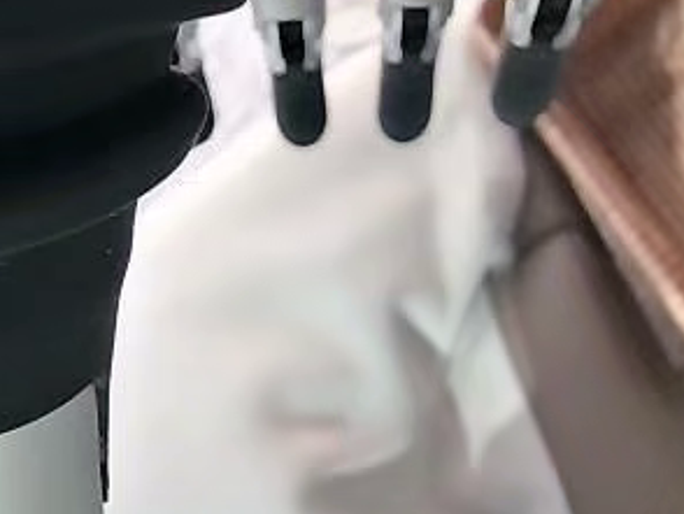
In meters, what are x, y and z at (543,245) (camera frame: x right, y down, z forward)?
(0.118, -0.006, 0.439)

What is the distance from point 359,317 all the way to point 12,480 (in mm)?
309

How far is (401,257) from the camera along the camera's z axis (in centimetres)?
40.3

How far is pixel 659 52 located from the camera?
51.7cm

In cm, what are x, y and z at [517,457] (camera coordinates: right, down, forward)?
(9.0, 10.3, 37.4)

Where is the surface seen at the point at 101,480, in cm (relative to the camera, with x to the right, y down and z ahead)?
(-2.7, 2.5, 7.9)

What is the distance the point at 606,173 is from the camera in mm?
444

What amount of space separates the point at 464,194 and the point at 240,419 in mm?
198

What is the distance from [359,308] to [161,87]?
312 millimetres

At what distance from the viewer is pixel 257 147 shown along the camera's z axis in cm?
43.6

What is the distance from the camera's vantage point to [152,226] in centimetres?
40.3

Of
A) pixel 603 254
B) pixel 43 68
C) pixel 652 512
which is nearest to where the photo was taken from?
pixel 43 68

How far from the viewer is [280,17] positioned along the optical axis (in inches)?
6.10

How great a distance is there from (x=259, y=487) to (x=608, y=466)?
174 millimetres

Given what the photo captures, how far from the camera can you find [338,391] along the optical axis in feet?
1.139

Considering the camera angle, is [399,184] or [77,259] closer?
[77,259]

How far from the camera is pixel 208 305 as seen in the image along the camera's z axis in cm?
36.4

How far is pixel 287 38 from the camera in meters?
0.160

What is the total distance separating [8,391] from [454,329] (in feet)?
1.179

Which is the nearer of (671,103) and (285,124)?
(285,124)

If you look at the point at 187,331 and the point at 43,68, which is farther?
the point at 187,331

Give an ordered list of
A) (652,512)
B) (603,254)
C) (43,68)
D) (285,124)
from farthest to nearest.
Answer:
1. (603,254)
2. (652,512)
3. (285,124)
4. (43,68)

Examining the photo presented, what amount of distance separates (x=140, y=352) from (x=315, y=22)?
0.765 ft
